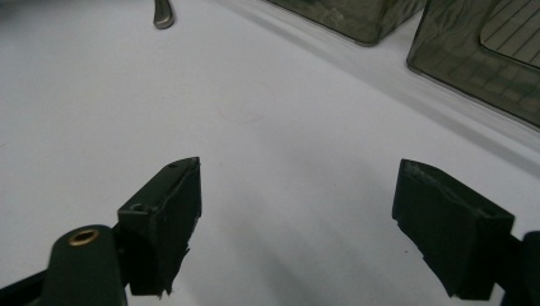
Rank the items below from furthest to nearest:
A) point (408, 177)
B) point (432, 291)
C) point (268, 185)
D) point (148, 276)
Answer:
point (268, 185) → point (432, 291) → point (408, 177) → point (148, 276)

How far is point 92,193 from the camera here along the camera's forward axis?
15.6 cm

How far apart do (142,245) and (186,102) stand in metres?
0.142

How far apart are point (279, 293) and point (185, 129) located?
11.2cm

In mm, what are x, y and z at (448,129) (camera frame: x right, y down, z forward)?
(103, -13, 158)

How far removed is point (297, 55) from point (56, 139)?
0.581 ft

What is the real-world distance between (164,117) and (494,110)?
0.671 feet

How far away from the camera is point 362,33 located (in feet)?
0.671

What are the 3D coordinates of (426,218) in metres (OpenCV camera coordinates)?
(0.045, 0.019, 0.079)

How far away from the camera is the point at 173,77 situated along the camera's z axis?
0.686 ft

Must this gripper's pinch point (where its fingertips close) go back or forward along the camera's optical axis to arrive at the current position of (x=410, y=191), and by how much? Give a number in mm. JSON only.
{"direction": "back", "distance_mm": 25}

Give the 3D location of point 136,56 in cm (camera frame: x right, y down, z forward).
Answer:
(-11.1, -8.0, 22.9)

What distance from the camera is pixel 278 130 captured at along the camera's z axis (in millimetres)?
169

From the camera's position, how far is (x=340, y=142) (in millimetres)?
159

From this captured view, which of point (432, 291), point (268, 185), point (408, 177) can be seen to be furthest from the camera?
point (268, 185)

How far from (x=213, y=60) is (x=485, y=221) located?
0.200m

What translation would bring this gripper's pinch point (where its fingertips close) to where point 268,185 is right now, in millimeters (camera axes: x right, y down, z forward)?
(-10, 11, 35)

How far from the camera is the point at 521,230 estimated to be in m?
0.112

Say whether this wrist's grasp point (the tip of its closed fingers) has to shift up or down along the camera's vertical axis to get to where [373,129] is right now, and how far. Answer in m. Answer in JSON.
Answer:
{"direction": "up", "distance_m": 0.020}

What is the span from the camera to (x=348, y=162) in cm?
15.1

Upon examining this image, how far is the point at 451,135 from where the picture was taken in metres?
0.155

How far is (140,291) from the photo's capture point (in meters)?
0.066

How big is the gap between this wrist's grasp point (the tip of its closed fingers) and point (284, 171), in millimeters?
39

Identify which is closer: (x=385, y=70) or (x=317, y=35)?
(x=385, y=70)

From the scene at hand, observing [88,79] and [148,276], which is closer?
[148,276]

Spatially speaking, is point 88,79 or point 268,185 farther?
point 88,79

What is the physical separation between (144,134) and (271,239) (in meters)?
0.108
